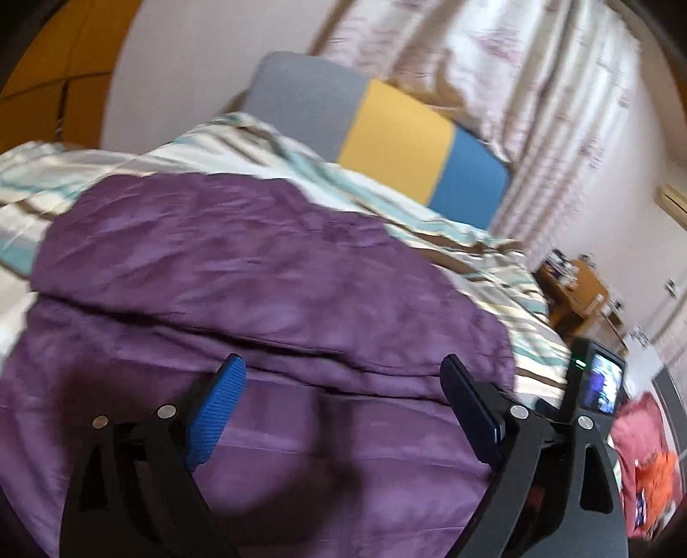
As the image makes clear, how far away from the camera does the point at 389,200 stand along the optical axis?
34.35 inches

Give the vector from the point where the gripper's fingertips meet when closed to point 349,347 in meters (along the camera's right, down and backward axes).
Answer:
(0.004, 0.007, -0.051)

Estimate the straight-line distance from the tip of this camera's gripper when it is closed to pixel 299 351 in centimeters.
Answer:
5.2

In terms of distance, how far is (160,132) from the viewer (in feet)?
2.969

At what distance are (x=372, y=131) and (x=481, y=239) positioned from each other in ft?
2.018

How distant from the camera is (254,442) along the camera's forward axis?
113 mm

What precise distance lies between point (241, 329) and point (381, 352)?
104mm

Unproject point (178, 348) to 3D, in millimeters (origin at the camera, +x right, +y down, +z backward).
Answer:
(-97, 36, -129)

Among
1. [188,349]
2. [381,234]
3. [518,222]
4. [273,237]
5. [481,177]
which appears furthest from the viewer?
[518,222]

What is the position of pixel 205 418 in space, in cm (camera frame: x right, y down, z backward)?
(-4.7, 4.5, -7.3)

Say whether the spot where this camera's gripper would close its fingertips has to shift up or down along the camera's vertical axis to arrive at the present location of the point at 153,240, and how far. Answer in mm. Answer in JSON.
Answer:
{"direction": "up", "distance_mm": 72}

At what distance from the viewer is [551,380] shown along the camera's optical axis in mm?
356

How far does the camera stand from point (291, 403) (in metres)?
0.144

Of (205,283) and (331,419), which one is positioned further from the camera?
(205,283)

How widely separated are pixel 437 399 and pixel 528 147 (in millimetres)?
1301

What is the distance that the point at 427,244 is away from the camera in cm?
52.5

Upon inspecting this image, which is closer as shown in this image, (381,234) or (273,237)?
(273,237)

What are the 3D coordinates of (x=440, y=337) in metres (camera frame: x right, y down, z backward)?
(0.097, 0.050, -0.253)

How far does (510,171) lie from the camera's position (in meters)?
1.006

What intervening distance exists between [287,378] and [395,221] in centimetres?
79.2

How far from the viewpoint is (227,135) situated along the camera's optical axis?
56.1 centimetres

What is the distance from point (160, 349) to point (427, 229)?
36.75 inches

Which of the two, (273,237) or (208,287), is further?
(273,237)

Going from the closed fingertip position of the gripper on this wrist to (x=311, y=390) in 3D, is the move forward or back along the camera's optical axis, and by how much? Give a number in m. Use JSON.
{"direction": "forward", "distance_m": 0.030}

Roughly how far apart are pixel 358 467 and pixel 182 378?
111 millimetres

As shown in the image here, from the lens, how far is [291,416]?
0.137 metres

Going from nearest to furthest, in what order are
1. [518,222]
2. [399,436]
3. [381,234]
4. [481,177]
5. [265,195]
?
[399,436] → [265,195] → [381,234] → [481,177] → [518,222]
